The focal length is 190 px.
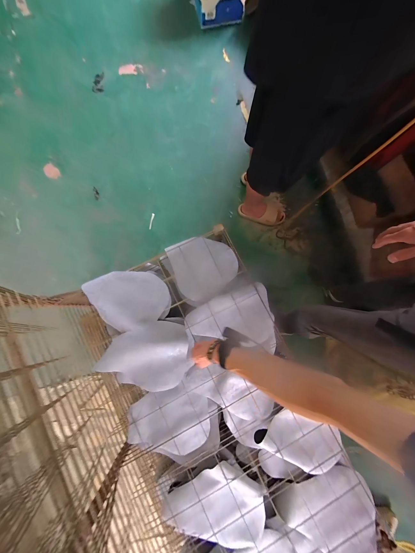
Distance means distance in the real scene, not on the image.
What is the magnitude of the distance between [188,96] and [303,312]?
5.213ft

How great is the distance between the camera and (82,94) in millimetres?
1488

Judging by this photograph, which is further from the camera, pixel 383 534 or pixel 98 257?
pixel 98 257

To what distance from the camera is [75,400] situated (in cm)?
114.1

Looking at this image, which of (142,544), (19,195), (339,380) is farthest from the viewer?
(19,195)

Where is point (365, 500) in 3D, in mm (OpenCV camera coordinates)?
(558, 791, 671)

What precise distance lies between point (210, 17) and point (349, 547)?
3.232m

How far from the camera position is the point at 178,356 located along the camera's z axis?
27.02 inches

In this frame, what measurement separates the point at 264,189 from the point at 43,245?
1.456 m

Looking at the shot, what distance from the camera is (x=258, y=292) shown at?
0.733 m

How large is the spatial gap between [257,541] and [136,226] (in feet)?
4.980

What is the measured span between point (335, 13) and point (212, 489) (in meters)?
1.311

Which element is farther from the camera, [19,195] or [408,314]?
[19,195]

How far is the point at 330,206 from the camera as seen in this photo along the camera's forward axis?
1201 mm

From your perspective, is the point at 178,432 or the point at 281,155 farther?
the point at 281,155

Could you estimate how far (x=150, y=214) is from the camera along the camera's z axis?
1.277 meters

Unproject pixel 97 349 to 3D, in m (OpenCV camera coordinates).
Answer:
(-0.424, 0.282, 0.729)

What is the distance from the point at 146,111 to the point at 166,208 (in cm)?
90.6

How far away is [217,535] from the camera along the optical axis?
0.616 metres

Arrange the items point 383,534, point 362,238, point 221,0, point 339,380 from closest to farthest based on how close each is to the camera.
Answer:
point 339,380
point 383,534
point 362,238
point 221,0

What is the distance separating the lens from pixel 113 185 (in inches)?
53.93

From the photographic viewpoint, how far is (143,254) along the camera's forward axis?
4.426 feet

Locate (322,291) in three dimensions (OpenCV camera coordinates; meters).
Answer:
(0.732, 0.097, 1.209)
